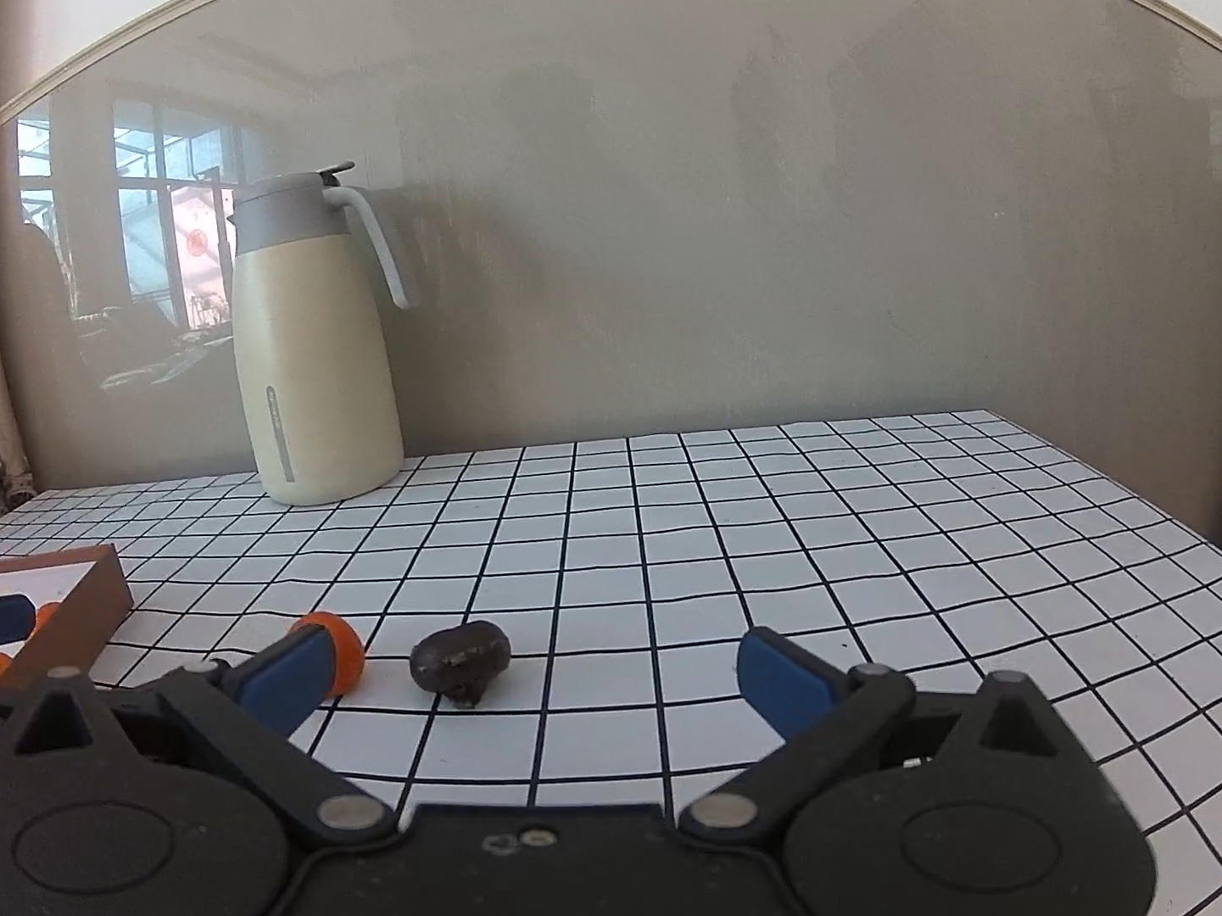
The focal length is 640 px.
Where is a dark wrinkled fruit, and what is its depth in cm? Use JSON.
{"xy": [454, 661], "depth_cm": 24.3}
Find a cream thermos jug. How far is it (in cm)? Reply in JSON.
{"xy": [312, 366], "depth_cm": 46.9}
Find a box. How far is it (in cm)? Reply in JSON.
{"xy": [86, 581], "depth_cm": 30.4}
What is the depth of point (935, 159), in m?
0.470
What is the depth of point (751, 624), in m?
0.284
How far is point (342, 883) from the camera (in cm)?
4.6
